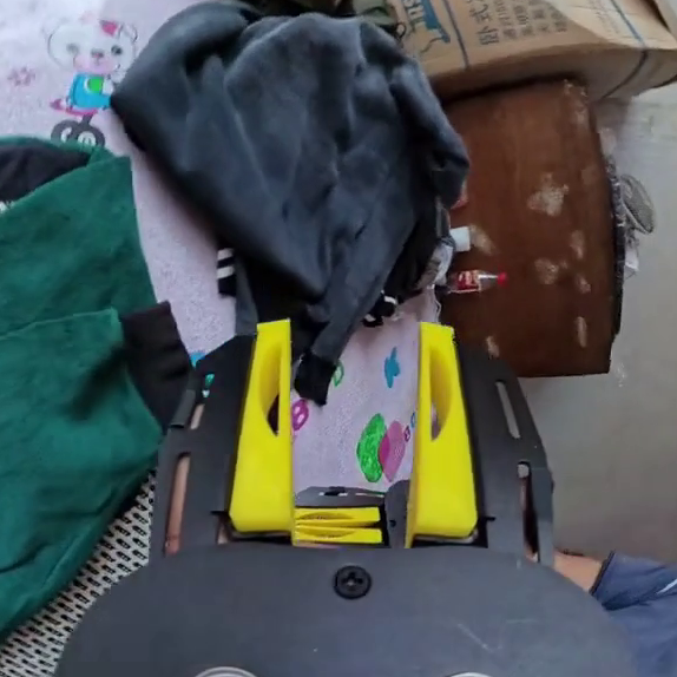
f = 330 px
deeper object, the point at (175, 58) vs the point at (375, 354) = the point at (375, 354)
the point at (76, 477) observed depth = 6.7 inches
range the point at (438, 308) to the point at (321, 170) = 32.1 inches
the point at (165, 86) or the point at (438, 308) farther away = the point at (438, 308)
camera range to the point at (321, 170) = 16.3 inches
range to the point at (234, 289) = 13.8 inches
